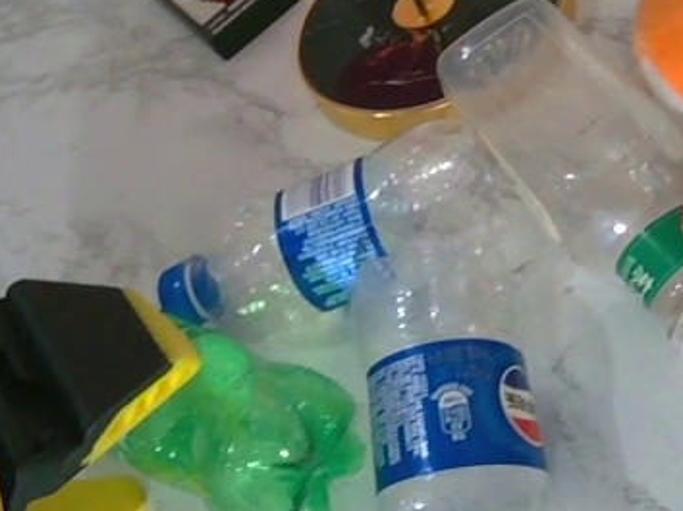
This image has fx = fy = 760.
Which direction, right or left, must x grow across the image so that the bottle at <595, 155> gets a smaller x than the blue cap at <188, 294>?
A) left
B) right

A) left

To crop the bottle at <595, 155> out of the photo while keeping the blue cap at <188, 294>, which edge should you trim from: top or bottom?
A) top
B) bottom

A) top

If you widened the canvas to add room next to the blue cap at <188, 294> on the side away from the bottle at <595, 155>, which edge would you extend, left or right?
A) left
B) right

A) left

